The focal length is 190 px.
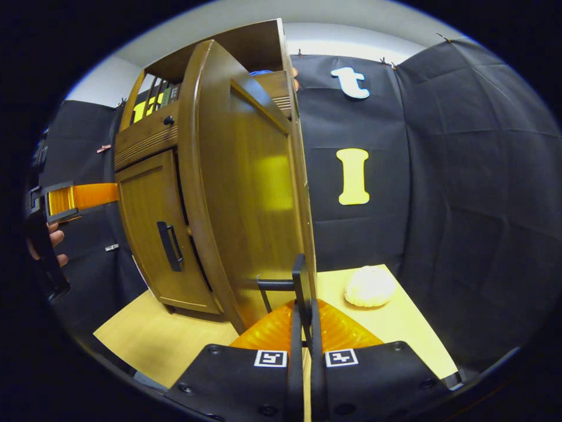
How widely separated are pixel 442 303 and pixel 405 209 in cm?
18.1

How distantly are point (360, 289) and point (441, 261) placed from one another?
15.8cm

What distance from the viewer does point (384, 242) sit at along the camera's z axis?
258mm

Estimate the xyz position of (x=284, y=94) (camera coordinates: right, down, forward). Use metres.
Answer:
(0.000, -0.073, 0.085)

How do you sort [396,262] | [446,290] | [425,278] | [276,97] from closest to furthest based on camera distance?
1. [276,97]
2. [446,290]
3. [425,278]
4. [396,262]

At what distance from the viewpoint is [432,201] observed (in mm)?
194

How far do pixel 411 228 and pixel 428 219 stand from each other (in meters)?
0.04

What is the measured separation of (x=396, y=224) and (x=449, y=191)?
10.8 centimetres

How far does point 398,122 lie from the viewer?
223mm

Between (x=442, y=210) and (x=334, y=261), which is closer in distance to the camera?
(x=442, y=210)

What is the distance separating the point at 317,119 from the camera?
233mm

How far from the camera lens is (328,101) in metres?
0.23

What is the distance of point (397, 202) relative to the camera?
0.25 m

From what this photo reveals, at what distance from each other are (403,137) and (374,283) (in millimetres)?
251

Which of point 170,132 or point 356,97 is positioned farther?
point 356,97

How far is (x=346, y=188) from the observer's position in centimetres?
24.9

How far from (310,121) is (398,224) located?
22.2 centimetres

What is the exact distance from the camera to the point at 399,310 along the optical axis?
0.12 meters

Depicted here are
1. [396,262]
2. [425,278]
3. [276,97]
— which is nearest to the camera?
[276,97]

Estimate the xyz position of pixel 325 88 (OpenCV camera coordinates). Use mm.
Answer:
(60, -214, 222)

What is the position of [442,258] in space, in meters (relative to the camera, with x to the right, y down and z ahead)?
(0.214, 0.073, 0.174)

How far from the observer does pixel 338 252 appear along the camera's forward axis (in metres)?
0.27
